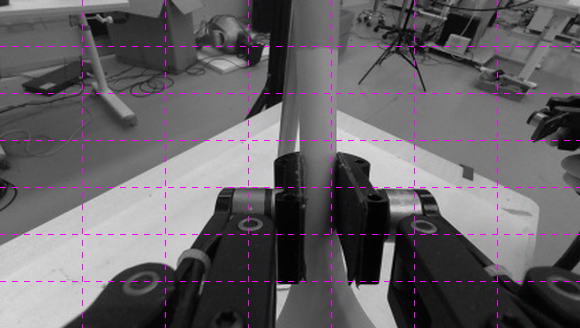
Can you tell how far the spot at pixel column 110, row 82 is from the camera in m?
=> Roughly 1.95 meters from the viewpoint.
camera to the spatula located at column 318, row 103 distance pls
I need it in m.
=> Maybe 0.09 meters.
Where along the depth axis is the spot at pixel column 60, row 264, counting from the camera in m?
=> That's 0.36 meters.
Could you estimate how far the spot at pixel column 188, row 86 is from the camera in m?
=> Its depth is about 2.04 meters.
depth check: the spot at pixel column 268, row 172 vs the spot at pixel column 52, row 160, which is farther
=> Farther: the spot at pixel column 52, row 160
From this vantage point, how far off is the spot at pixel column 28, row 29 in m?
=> 1.42 meters, roughly.
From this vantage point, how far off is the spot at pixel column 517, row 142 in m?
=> Roughly 2.00 meters from the viewpoint.
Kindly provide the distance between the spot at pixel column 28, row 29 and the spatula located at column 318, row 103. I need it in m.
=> Looks like 1.94 meters.
